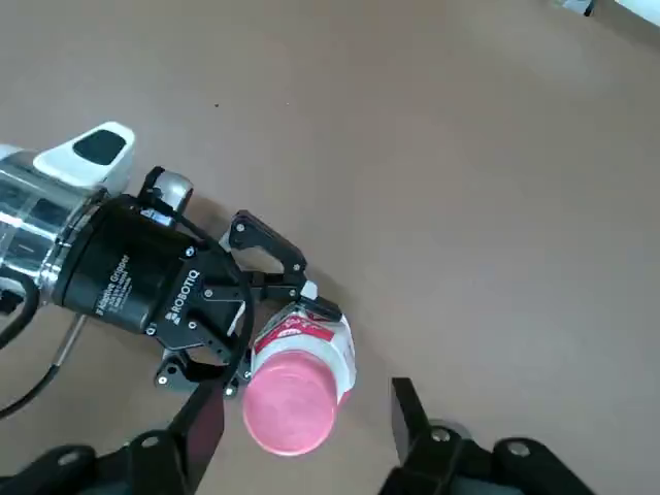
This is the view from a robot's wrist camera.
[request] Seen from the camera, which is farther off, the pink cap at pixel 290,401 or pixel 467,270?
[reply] pixel 467,270
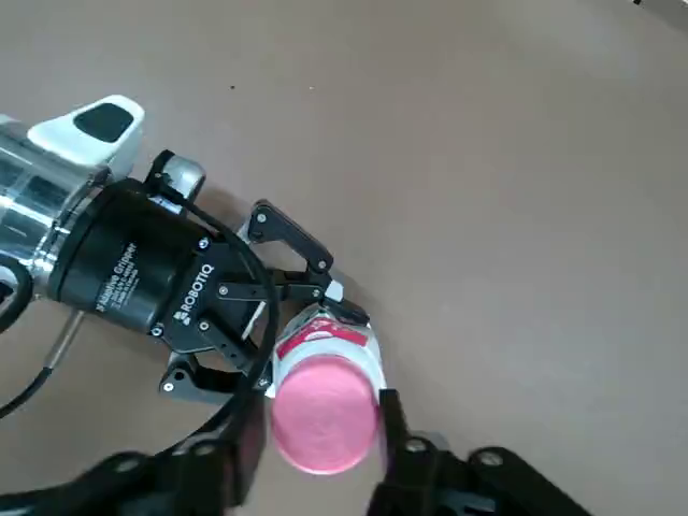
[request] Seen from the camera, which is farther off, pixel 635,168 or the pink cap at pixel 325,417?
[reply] pixel 635,168
